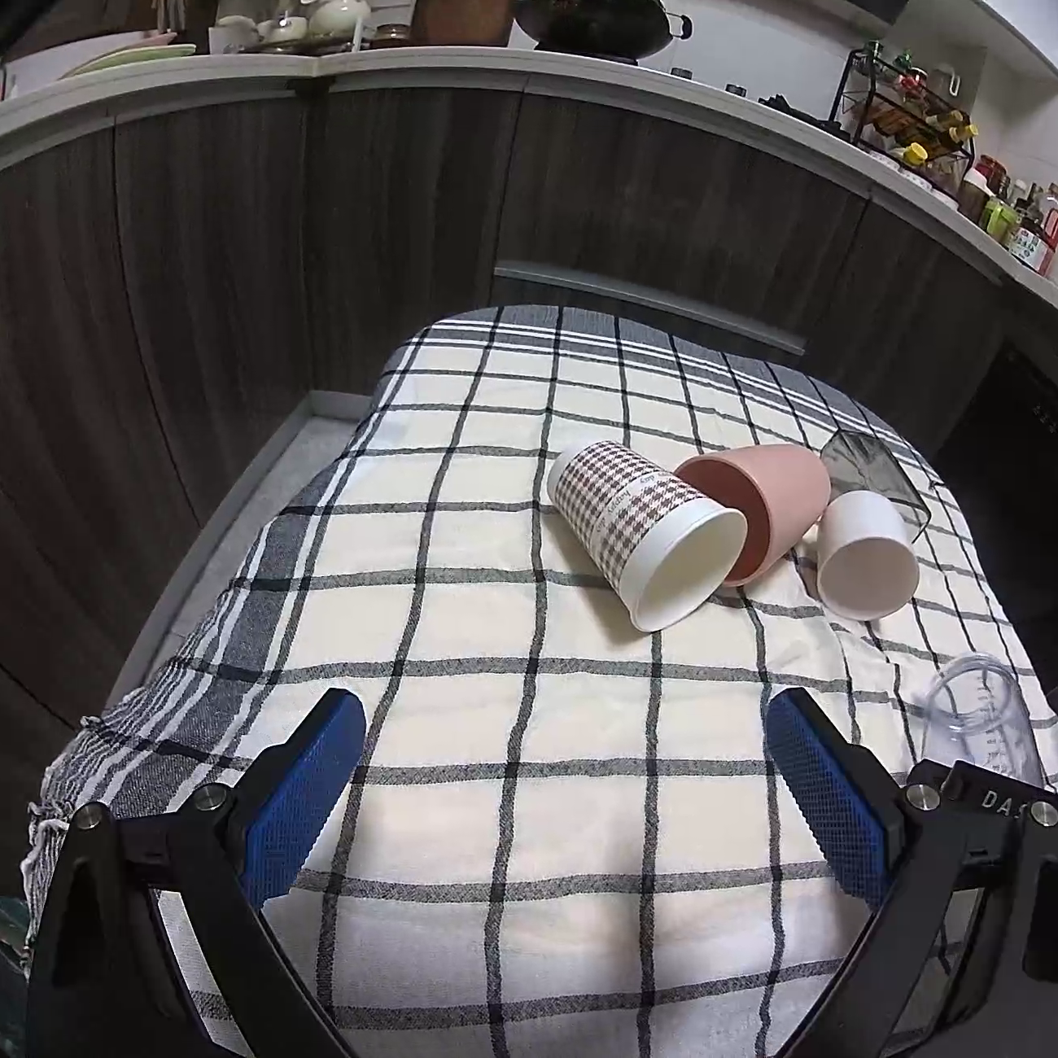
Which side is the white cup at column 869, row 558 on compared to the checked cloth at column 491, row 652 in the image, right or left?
right
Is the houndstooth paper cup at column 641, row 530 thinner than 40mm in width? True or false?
false
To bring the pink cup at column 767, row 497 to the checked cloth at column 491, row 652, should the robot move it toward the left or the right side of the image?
left
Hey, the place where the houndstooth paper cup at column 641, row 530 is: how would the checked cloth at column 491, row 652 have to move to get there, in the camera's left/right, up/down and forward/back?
69mm right / 56mm up / 6mm back
